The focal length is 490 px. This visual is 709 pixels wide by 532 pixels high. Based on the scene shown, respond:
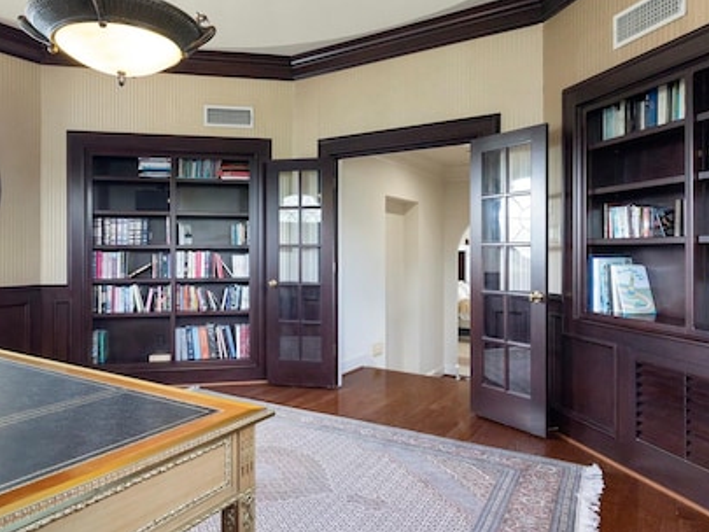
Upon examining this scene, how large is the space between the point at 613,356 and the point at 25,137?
4.58 meters

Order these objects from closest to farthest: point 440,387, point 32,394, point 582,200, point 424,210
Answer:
point 32,394 → point 582,200 → point 440,387 → point 424,210

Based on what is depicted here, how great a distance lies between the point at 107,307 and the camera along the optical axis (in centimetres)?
419

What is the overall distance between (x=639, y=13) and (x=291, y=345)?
3.41 meters

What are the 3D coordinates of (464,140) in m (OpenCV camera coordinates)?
(0.81, -0.94, 3.77)

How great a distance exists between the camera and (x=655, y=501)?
2.58 metres

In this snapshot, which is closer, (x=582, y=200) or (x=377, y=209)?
(x=582, y=200)

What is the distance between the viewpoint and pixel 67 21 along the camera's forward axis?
66.5 inches

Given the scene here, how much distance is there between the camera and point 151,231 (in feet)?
14.5

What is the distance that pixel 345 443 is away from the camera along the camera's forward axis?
3.13 meters

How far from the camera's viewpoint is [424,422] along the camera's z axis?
3.56 metres

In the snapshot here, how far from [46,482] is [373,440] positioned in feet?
8.20

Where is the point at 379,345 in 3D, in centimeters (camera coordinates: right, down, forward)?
(24, 87, 558)

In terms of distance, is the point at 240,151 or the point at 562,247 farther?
the point at 240,151

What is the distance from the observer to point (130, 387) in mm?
1563

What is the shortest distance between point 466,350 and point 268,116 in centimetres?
599

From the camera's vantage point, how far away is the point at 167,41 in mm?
1938

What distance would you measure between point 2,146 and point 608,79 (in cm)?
434

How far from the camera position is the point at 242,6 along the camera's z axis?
3420 millimetres

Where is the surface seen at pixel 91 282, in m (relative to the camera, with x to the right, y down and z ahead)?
(-2.28, 0.14, 4.09)

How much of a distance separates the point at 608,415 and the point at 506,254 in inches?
44.4

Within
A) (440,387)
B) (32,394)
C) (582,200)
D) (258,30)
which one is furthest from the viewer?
(440,387)

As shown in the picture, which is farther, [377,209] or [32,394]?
[377,209]
